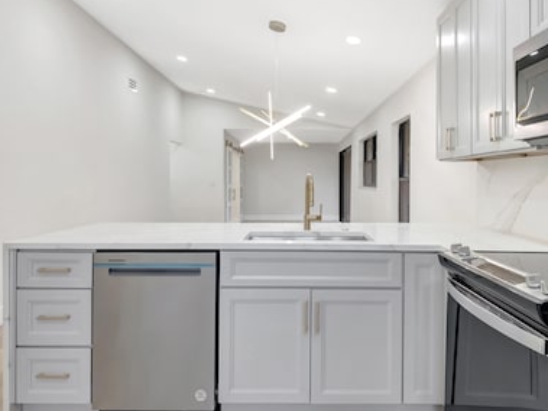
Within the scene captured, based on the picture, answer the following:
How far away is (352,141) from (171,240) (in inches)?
312

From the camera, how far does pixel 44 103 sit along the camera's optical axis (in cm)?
431

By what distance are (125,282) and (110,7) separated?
3.75 m

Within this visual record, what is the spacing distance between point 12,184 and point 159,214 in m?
4.11

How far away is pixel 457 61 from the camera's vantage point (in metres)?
2.55

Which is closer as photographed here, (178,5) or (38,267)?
(38,267)

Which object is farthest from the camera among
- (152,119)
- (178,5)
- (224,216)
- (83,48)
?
(224,216)

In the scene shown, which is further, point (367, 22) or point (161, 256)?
point (367, 22)

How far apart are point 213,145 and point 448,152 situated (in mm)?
6962

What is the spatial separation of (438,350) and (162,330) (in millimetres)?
1347

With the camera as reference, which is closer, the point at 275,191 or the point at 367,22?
the point at 367,22

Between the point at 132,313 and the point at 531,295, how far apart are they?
5.66 ft

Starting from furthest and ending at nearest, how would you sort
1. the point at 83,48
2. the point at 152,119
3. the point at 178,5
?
the point at 152,119, the point at 83,48, the point at 178,5

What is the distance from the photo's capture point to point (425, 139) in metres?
4.22

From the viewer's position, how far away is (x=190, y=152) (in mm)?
9223

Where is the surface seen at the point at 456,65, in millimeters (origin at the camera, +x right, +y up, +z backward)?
(1107, 848, -2567)

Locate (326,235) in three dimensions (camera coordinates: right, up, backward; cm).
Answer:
(31, -17, -256)

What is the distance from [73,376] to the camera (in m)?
2.21

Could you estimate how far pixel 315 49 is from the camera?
4500mm

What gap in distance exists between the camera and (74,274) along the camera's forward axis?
218 cm

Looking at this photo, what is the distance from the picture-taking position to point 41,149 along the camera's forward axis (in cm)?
429

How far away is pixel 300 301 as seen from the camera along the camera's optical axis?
2157 mm

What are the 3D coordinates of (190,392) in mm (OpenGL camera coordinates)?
(-401, -903, -2200)
